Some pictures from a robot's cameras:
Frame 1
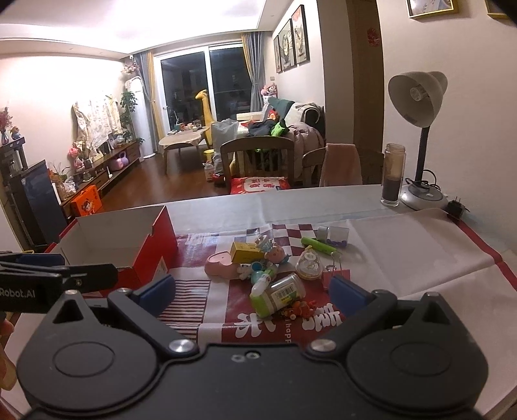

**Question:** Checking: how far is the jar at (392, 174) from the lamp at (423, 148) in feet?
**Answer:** 0.5 feet

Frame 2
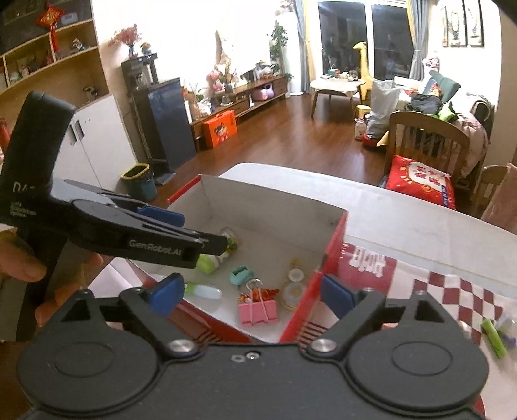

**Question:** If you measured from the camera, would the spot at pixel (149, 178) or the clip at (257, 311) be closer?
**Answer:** the clip at (257, 311)

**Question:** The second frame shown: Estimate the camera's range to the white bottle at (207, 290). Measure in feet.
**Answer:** 1.2 feet

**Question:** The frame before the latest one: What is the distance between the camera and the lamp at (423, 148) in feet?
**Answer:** 1.9 feet

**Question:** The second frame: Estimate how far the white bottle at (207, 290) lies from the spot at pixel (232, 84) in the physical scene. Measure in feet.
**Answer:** 10.8 feet

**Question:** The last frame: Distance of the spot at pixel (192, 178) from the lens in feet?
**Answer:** 7.1 feet

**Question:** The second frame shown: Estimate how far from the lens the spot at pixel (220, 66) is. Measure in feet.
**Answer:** 9.0 feet

